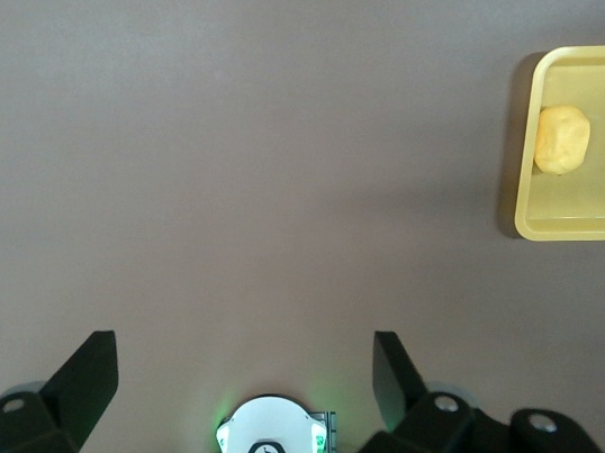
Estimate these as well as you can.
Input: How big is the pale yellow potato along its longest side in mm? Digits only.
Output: 93
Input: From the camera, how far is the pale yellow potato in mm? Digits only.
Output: 564
